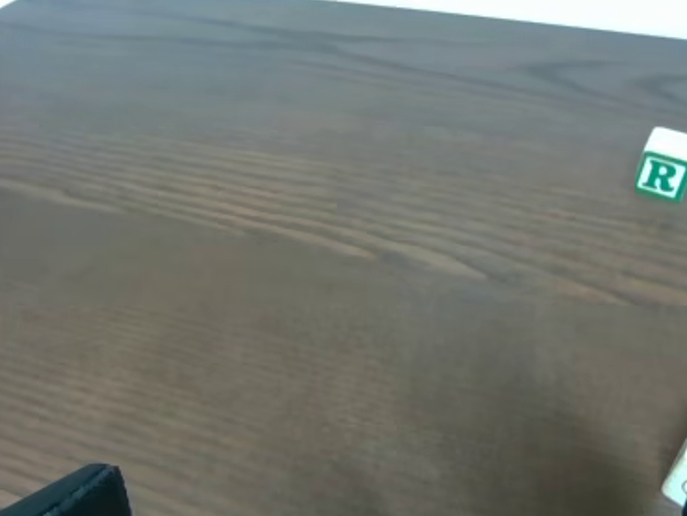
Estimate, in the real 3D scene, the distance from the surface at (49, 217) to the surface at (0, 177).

62 mm

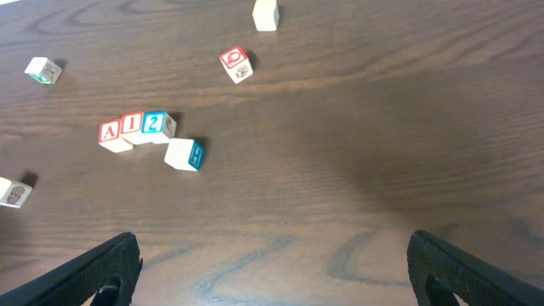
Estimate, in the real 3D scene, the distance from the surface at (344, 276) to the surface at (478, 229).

135 mm

